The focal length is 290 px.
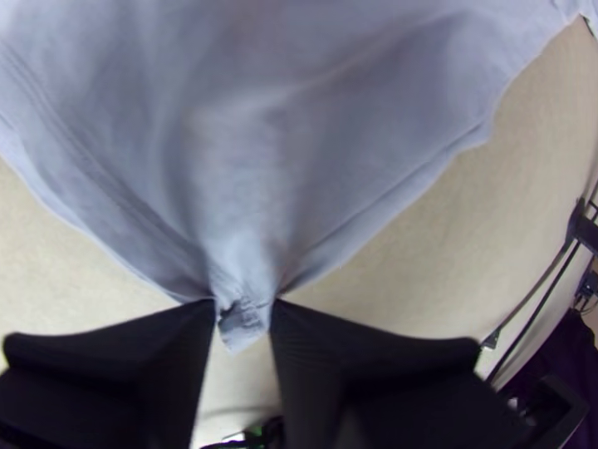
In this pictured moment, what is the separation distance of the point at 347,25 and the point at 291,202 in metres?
0.063

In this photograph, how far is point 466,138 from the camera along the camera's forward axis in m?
0.107

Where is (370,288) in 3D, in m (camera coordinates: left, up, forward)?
(-0.034, -0.029, 0.129)

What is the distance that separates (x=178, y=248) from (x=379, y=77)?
0.091 m

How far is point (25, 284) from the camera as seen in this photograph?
0.254 feet

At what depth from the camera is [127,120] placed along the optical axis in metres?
0.070

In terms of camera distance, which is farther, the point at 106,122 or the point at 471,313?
the point at 471,313

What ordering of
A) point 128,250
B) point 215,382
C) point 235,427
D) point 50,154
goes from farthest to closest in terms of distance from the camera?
1. point 235,427
2. point 215,382
3. point 128,250
4. point 50,154

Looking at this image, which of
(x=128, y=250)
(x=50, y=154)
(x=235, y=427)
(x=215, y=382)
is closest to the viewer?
(x=50, y=154)

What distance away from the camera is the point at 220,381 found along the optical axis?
0.135 meters

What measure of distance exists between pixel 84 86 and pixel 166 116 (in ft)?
0.095

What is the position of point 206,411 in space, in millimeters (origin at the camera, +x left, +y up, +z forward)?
(53, -121, 148)

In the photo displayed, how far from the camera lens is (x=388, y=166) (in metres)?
0.101

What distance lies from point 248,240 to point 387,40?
85 millimetres

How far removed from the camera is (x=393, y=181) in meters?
0.105

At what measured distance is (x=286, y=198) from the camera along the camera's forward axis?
95 millimetres

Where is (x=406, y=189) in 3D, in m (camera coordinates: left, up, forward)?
(-0.043, 0.014, 0.108)

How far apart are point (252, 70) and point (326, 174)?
0.041 meters

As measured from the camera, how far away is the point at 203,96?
0.242ft

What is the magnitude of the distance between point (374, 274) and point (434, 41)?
0.331 ft

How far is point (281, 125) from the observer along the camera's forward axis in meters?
0.085

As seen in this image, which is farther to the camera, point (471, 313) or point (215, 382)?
point (471, 313)

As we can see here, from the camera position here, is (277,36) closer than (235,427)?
Yes
